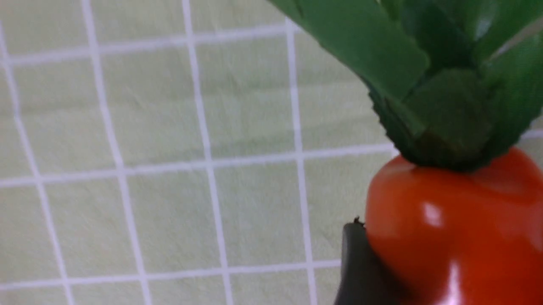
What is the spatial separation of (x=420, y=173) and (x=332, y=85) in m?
0.087

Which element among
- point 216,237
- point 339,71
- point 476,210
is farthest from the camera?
point 216,237

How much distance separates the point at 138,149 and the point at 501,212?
152mm

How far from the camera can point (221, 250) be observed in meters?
0.189

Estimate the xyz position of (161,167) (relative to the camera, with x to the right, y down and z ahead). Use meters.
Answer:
(-0.056, 0.004, 0.183)

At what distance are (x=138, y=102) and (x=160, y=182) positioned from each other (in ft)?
0.127

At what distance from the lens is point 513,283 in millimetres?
81

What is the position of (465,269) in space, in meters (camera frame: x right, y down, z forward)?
(0.040, 0.024, 0.083)

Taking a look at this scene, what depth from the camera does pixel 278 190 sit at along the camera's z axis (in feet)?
0.594

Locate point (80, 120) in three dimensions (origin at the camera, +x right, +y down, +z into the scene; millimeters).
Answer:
(-93, -18, 180)

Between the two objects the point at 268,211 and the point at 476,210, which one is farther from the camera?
the point at 268,211

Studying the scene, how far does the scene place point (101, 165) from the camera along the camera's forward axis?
0.184 m

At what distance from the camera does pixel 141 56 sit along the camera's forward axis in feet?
0.563

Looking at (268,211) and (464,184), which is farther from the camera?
(268,211)

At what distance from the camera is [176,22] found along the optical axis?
0.167 metres

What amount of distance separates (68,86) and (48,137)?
27mm

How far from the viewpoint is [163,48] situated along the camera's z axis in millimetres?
170

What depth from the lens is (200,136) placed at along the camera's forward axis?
0.178 metres

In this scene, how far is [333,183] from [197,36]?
0.090 metres

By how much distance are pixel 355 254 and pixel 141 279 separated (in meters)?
0.138

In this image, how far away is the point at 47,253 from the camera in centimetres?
19.6

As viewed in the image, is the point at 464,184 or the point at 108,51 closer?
the point at 464,184

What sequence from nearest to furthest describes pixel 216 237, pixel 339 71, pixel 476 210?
pixel 476 210
pixel 339 71
pixel 216 237
